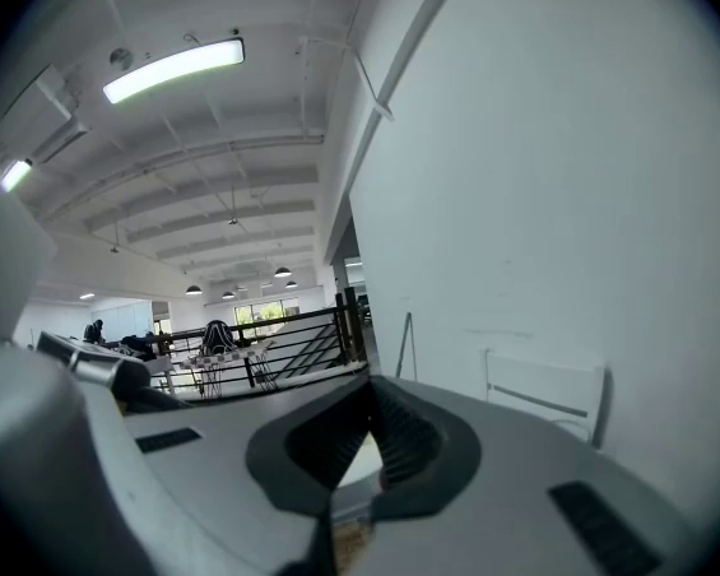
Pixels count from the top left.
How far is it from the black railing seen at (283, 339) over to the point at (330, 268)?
Close to 256 cm.

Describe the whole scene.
A grey gripper with dark ridged fingers fills the lower part of a wide-angle view of a large white room. A plain wall and a white chair are on the right, while a dark railing, tables and seats are further back on the left. Bright lights hang from the beamed ceiling.

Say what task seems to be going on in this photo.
No clear task can be made out, as the gripper is just held up in a large room and doesn't appear to be handling anything.

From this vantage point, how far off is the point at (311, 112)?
It's roughly 189 cm from the lens.

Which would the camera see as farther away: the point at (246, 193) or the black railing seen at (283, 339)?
I'd go with the point at (246, 193).

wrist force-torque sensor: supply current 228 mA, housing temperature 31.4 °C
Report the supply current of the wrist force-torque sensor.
228 mA

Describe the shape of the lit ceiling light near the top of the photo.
It is a long, narrow bar that looks slightly curved through the wide-angle lens.

